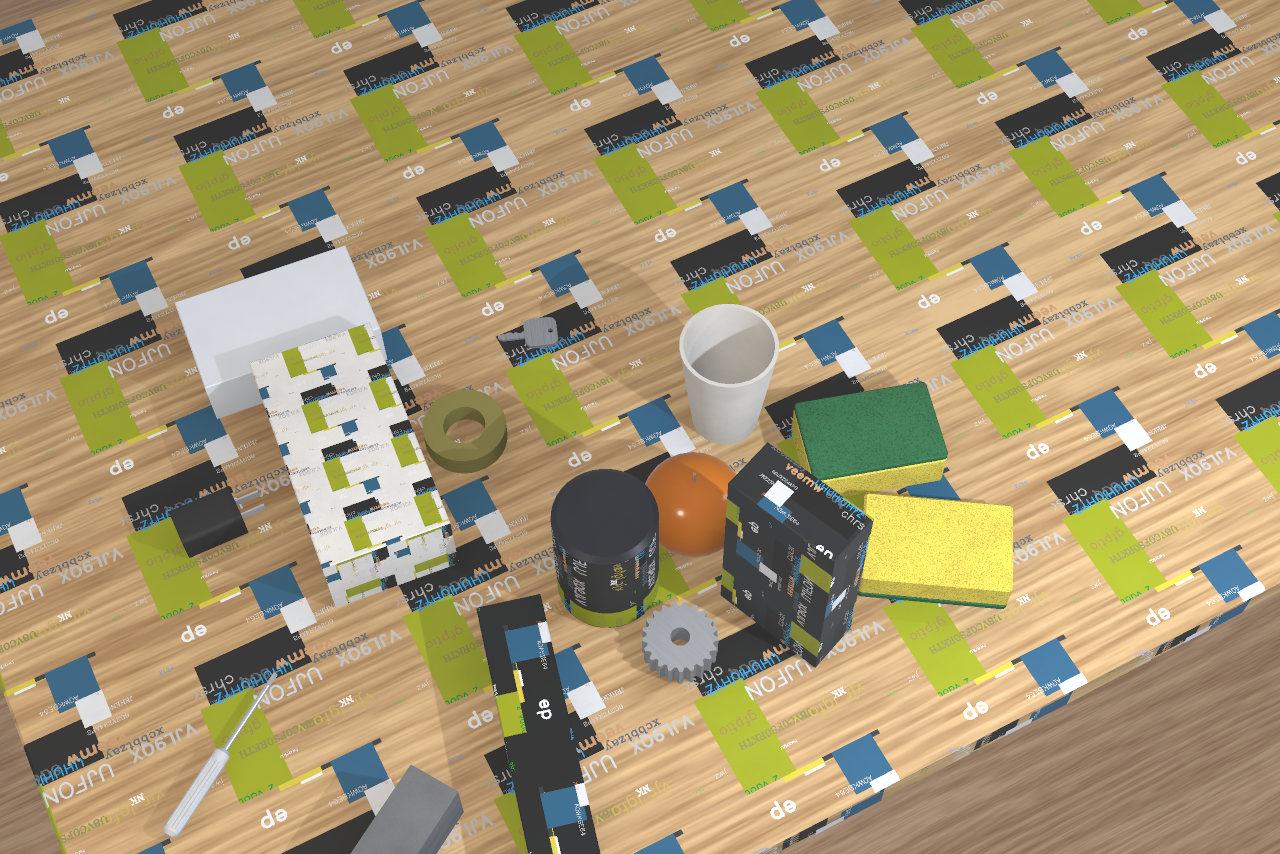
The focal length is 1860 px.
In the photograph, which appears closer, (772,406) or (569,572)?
(569,572)

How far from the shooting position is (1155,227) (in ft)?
4.983

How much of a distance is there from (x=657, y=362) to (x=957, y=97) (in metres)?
0.372

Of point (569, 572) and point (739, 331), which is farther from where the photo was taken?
point (739, 331)

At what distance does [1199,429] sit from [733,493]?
0.424 meters

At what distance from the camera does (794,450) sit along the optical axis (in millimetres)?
1415

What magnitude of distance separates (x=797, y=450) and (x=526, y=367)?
223mm

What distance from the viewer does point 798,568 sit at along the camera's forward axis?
1.223 metres

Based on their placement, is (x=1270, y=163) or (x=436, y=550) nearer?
(x=436, y=550)

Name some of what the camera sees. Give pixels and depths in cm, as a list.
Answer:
- sponge [938,551]: 133.5 cm

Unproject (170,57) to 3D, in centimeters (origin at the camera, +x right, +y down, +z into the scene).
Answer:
(-40.9, -32.2, 162.1)

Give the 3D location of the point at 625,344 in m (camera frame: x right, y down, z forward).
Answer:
(-0.011, -0.065, 1.465)

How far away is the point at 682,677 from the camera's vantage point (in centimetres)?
131.0

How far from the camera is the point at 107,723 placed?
1307mm

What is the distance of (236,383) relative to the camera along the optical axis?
55.29 inches

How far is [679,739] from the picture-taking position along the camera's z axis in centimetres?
129.7

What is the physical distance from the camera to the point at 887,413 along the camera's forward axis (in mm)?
1385

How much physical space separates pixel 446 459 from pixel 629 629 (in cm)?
19.1
